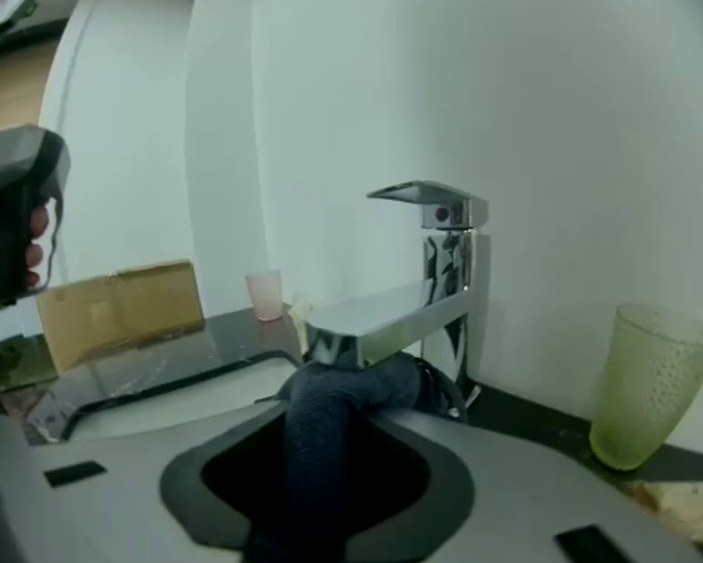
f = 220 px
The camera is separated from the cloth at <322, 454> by 0.076m.
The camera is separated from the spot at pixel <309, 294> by 0.485m.
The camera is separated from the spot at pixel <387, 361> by 0.104m.
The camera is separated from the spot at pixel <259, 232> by 0.585m.
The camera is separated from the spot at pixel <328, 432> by 0.077m.
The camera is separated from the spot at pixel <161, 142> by 0.595m.
